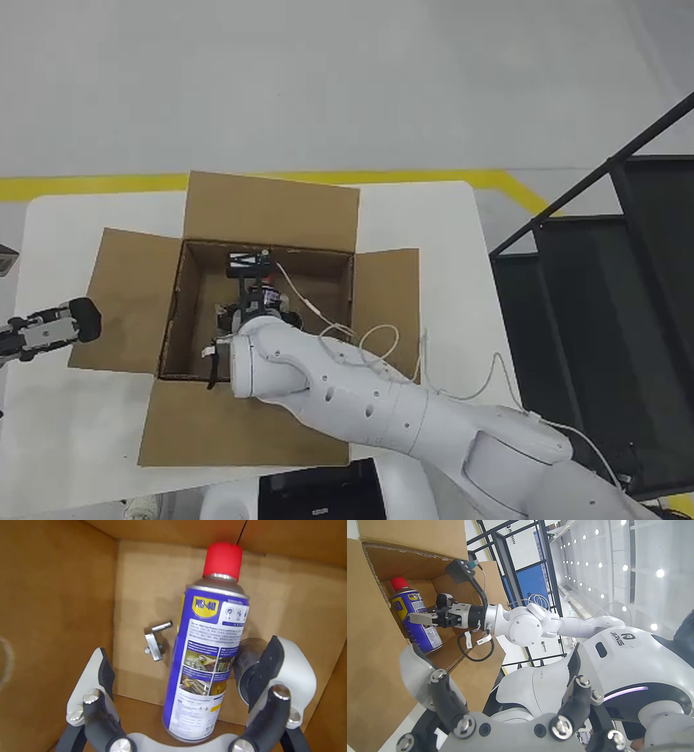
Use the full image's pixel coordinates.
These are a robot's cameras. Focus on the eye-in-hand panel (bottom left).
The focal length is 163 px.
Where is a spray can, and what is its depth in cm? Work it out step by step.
Location: (208, 650)
Endpoints: (176, 636), (237, 649)
Size in the image = √((237 - 176)² + (649 - 636)²) = 62 px
Real size ≈ 6.0 cm
Depth = focal length · real size / size in the image = 163 · 6.0 / 62 = 15.8 cm
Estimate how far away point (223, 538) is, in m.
0.146
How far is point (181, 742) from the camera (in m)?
0.182
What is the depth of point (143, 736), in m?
0.061
